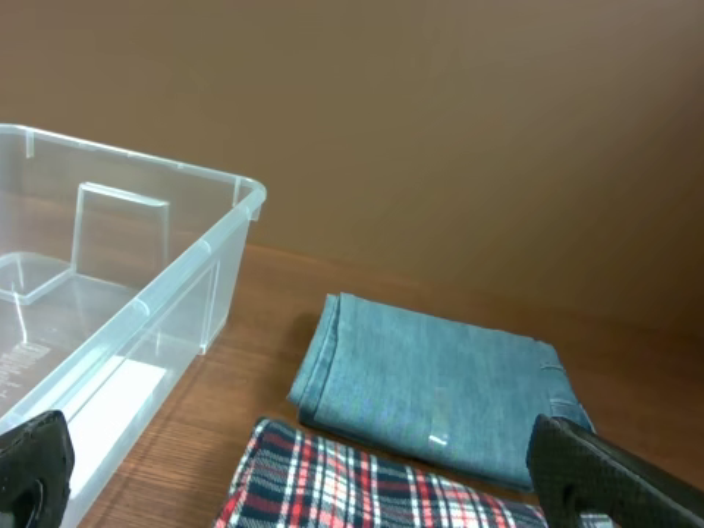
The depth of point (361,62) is 528 millimetres.
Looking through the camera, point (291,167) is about 584 millimetres away.
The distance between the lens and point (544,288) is 642 millimetres.
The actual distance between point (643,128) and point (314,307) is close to 413 millimetres.
